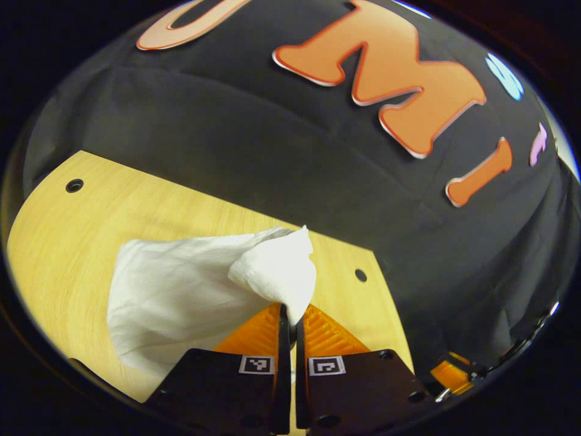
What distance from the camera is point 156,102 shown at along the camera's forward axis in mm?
273

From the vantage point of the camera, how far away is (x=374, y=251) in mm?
698

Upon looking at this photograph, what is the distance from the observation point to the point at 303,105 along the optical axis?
11.96 inches

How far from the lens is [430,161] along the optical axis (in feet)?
1.131

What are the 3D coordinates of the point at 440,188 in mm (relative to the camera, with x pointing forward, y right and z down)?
(401, 402, -94)

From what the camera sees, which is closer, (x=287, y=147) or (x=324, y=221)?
(x=287, y=147)

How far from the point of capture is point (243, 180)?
0.477 m

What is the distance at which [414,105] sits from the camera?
0.830 feet

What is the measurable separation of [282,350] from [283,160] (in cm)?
40.9

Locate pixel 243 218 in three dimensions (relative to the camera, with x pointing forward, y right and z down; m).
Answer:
(0.540, -0.134, 0.001)

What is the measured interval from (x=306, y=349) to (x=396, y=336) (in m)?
0.644

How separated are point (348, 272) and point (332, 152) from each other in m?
0.411

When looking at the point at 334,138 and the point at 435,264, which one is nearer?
the point at 334,138

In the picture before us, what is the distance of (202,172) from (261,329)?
47.0 centimetres

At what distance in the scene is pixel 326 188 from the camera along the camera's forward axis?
1.532 ft

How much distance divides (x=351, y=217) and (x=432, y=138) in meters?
0.335

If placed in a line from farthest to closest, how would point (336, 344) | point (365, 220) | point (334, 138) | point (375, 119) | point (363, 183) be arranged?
point (365, 220)
point (363, 183)
point (334, 138)
point (375, 119)
point (336, 344)

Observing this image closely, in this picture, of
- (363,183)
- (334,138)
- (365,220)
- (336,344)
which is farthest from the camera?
(365,220)

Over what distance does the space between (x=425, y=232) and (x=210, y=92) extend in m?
0.756

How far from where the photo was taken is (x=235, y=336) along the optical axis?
0.085m

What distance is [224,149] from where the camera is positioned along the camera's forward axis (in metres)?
0.399

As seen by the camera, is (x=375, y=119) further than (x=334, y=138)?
No

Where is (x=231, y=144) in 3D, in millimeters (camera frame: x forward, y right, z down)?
(388, -131, -186)
